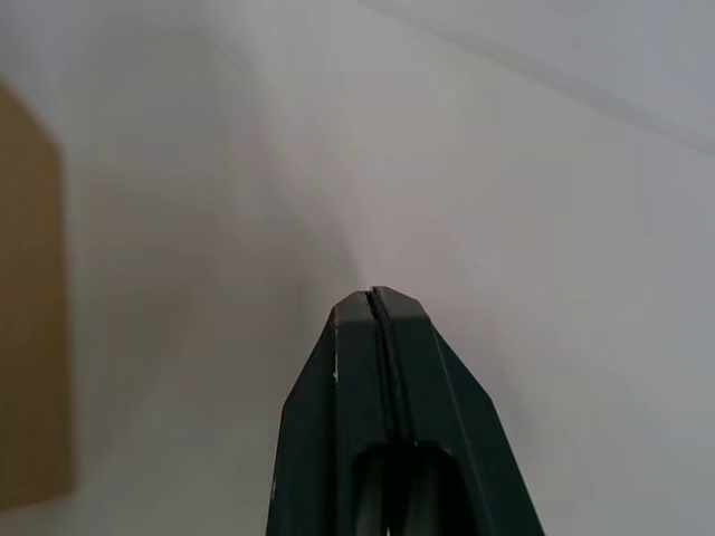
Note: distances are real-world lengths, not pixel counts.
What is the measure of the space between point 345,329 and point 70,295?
78 millimetres

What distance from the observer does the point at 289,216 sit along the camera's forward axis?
5.22 inches

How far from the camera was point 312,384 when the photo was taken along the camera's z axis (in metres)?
0.07

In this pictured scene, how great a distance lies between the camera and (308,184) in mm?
138

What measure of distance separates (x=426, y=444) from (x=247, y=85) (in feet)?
0.45

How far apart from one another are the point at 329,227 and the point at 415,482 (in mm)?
85

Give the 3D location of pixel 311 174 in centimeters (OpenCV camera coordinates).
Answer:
(-1.3, -3.0, 13.9)

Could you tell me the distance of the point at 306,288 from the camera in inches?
4.83

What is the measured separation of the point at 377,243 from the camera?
13.1 cm

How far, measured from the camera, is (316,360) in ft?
0.23

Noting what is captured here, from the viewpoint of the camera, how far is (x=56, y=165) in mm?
122

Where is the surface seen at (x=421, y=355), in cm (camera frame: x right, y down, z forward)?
(1.1, 1.3, 6.6)

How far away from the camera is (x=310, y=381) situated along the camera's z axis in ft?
0.22

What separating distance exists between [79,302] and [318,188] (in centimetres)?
7.2

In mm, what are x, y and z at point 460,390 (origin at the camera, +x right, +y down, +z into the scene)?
(16, 18, 65)

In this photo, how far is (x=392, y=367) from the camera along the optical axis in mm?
64
